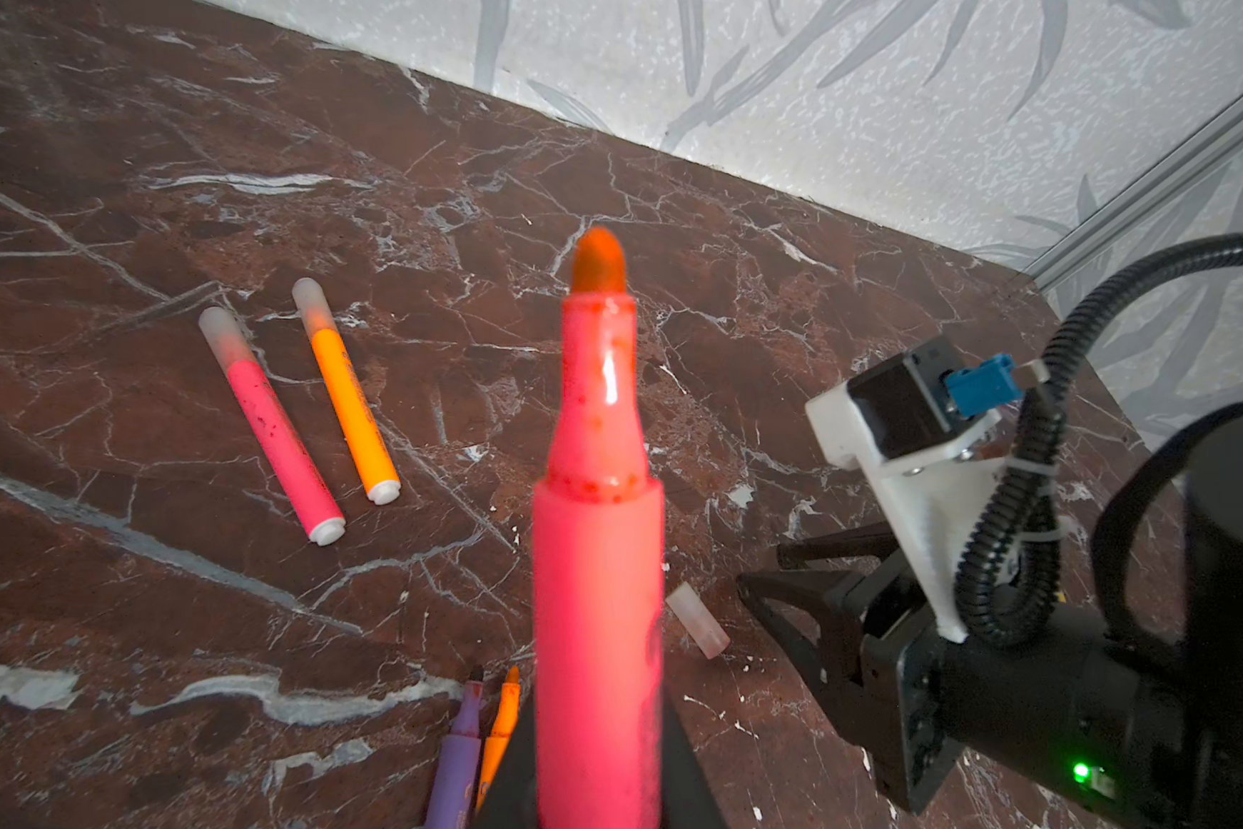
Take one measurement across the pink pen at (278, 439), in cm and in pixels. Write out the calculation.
True span ≈ 13.5 cm
Endpoints: (207, 308), (333, 541)
Apparent span = √((333 − 207)² + (541 − 308)²) = 265 px
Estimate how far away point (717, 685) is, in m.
0.251
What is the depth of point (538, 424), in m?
0.294
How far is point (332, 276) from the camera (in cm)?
29.9
